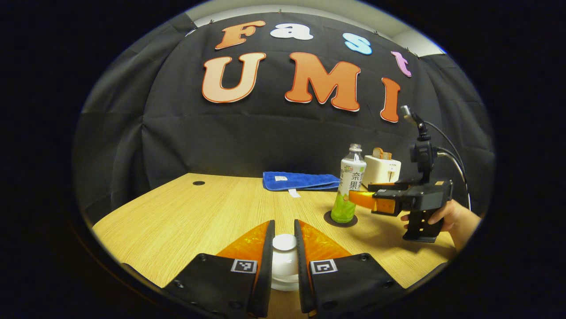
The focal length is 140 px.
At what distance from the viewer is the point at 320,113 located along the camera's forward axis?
57.2 cm

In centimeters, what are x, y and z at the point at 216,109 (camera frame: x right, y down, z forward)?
(-30.6, -27.2, 55.1)

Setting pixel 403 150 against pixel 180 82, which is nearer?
pixel 180 82

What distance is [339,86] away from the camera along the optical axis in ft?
1.735

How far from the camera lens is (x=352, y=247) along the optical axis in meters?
0.214

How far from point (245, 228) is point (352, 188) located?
266 mm

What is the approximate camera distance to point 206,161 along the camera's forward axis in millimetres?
619

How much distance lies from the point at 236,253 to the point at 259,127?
58.4 cm

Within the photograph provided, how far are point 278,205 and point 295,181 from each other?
0.183m

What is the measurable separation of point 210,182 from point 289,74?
2.145 feet

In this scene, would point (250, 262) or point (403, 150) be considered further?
point (403, 150)

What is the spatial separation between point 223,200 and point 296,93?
22.12 inches

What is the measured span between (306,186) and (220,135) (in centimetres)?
45.5

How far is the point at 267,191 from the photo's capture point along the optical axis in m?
0.534

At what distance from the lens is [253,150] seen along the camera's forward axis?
0.633m

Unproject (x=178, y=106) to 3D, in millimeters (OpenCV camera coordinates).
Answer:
(-504, -303, 494)

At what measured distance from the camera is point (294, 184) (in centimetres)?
57.2

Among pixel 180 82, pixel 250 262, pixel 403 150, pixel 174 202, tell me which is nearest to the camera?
pixel 250 262

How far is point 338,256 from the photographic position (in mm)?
76

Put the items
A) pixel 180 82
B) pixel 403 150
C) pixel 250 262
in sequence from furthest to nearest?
pixel 403 150 → pixel 180 82 → pixel 250 262

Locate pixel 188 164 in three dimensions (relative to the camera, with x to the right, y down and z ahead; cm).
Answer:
(-48.0, 1.5, 59.9)

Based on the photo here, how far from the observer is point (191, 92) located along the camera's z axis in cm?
49.6

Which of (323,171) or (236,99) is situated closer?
(236,99)
